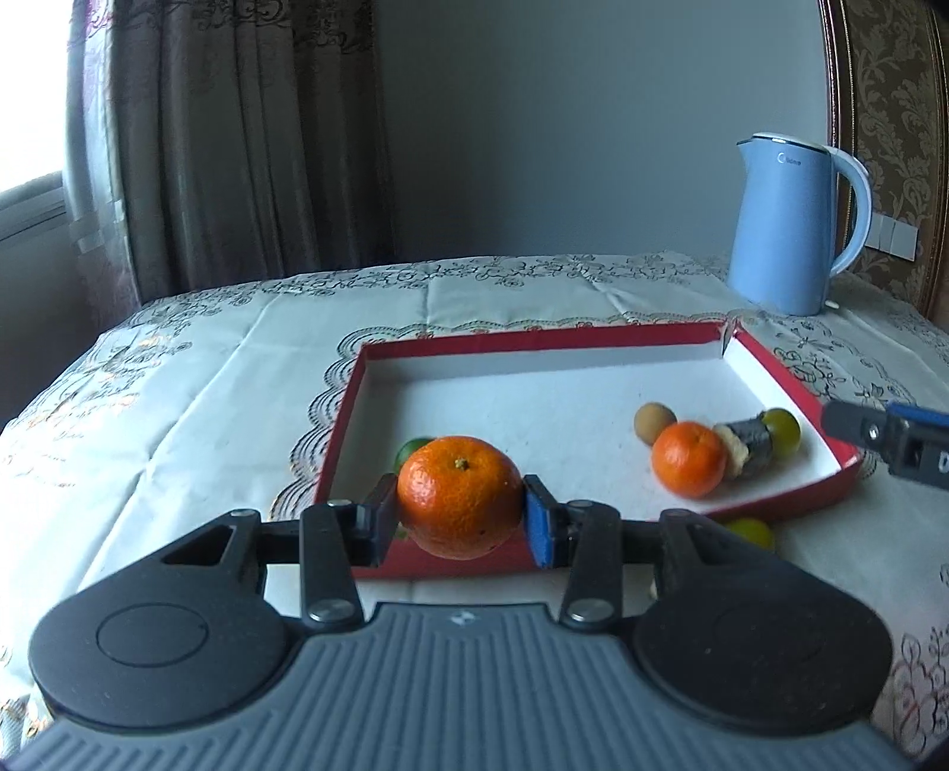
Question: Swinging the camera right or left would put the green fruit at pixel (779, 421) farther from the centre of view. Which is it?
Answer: Left.

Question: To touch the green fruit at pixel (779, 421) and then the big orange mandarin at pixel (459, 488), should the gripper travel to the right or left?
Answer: Left.

